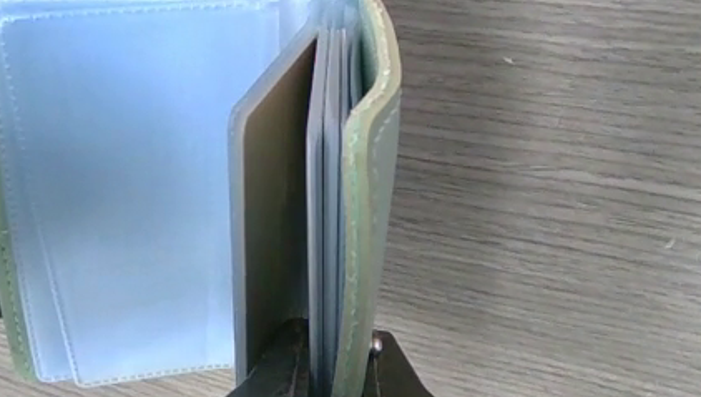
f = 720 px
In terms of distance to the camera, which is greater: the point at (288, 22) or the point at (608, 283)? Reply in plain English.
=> My answer is the point at (608, 283).
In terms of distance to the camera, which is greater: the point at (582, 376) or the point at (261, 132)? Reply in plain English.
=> My answer is the point at (582, 376).
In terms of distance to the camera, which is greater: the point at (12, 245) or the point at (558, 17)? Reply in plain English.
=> My answer is the point at (558, 17).
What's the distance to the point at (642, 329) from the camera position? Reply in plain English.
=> Around 0.193 meters.
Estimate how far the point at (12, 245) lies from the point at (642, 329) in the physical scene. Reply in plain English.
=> Somewhere around 0.160 meters.
